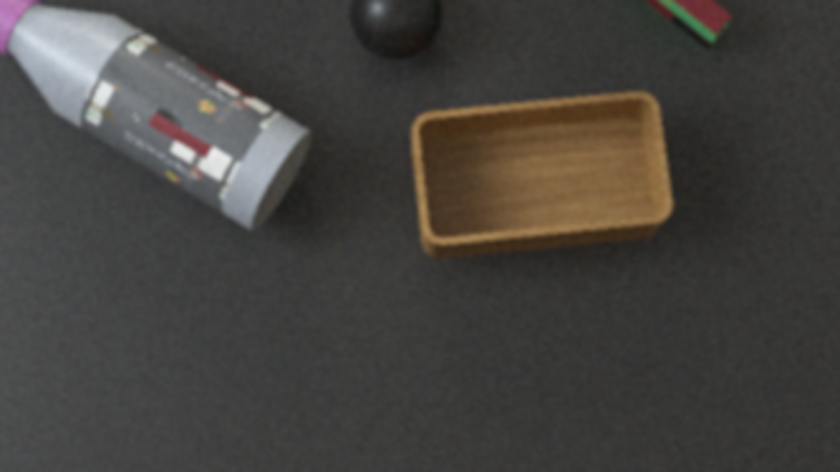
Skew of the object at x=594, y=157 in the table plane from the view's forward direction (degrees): 83
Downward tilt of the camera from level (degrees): 80
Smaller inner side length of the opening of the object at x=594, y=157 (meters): 0.053
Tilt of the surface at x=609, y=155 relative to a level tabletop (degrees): 0
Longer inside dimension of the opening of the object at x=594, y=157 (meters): 0.103
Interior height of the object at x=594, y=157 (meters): 0.036
